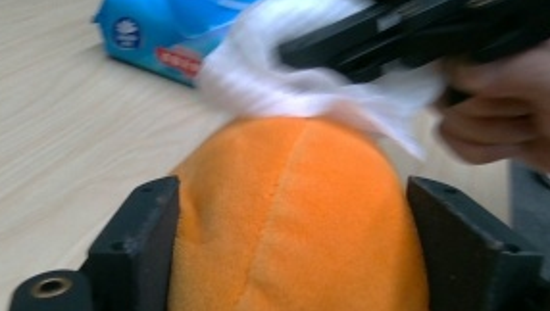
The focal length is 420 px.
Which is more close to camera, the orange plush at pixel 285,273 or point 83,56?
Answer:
orange plush at pixel 285,273
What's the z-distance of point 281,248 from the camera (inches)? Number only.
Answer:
3.1
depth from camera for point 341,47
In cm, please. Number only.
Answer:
14.0
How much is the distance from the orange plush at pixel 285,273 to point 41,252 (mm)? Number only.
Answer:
187
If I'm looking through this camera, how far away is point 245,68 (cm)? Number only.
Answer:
13.4
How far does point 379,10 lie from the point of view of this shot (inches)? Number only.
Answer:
5.6
